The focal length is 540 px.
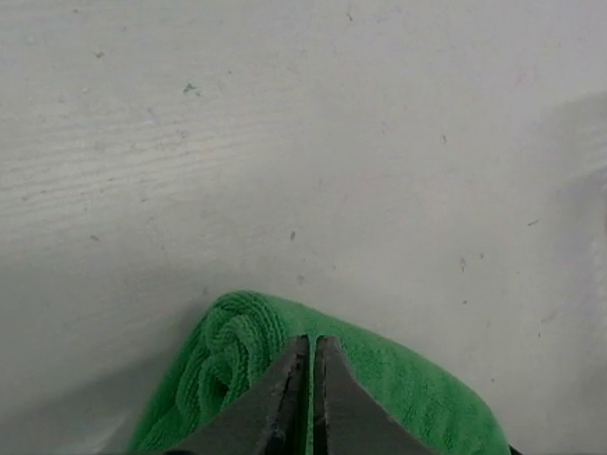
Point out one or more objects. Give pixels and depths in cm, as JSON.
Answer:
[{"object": "green towel", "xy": [231, 341], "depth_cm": 17.8}]

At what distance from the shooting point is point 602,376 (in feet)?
1.113

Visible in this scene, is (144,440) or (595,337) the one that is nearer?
(144,440)

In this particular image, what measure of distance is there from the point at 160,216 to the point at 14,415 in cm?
8.0

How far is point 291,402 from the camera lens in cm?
9.6

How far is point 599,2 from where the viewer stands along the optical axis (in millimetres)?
353

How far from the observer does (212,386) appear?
0.177 metres

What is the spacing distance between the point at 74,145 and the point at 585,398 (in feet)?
1.059

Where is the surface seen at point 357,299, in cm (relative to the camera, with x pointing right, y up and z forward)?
(2.4, -3.3, 24.4)

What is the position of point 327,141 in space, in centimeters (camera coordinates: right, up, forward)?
(1.1, 3.8, 24.1)

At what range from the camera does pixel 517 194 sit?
0.303 m

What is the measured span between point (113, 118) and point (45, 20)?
0.037 m

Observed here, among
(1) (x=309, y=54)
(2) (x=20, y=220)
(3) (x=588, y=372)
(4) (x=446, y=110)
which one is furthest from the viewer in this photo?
(3) (x=588, y=372)

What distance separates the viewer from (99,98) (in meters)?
0.195

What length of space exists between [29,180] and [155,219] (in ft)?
0.137

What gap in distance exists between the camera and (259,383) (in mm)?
105

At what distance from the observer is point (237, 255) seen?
0.217 meters

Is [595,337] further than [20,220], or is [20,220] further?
[595,337]
